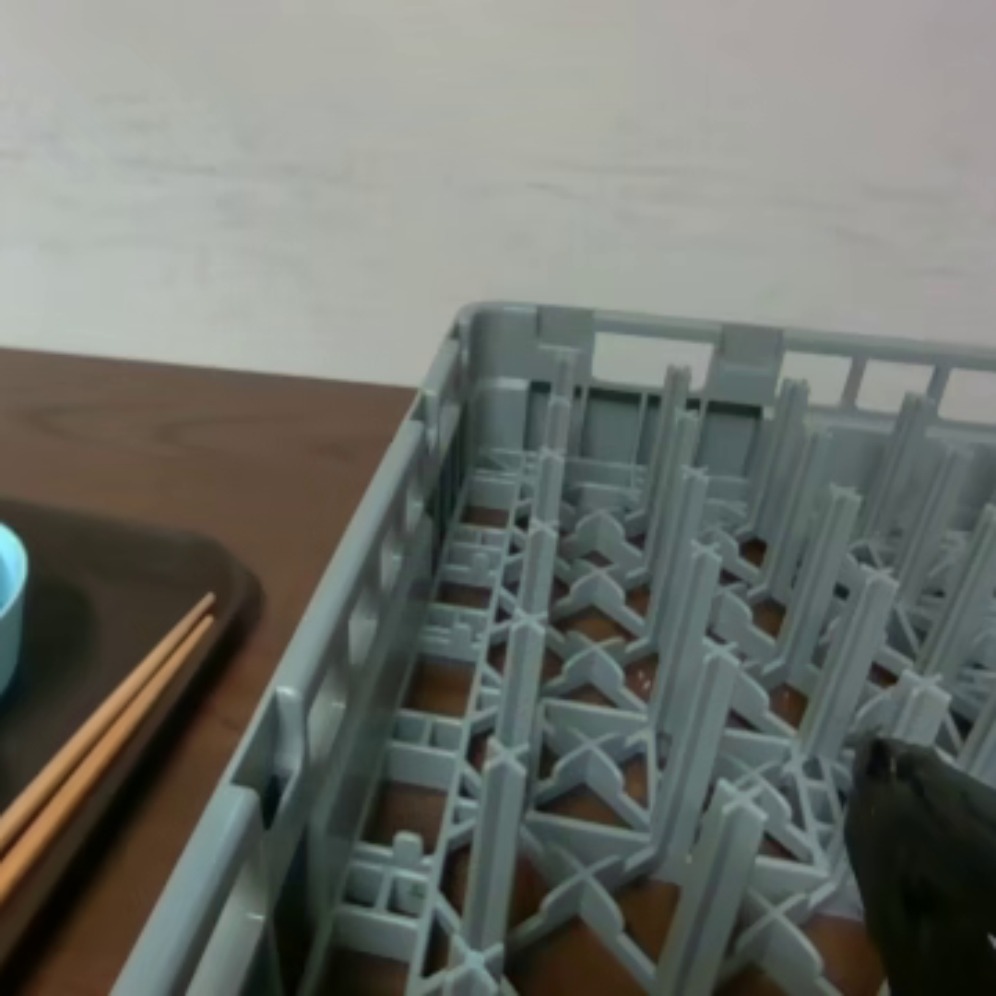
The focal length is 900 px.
the chopsticks located at (76, 789) left or right of hand = left
sensor-to-chopsticks located at (76, 789) distance (m) = 0.290
